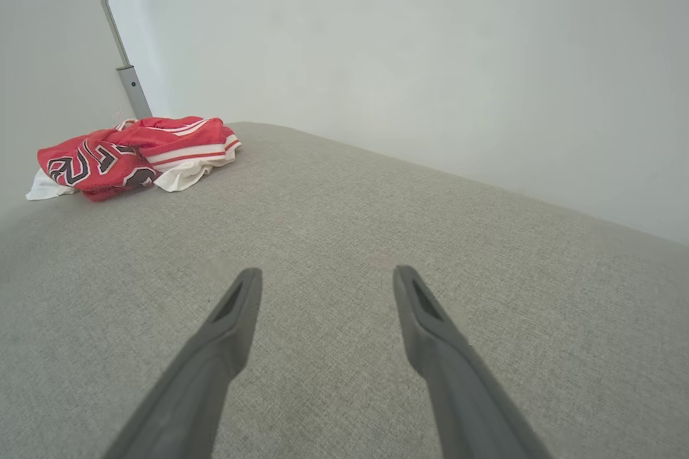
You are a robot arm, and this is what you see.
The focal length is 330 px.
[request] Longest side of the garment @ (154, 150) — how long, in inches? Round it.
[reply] Looks like 8 in.
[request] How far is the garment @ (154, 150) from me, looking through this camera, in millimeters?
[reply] It's about 338 mm away.
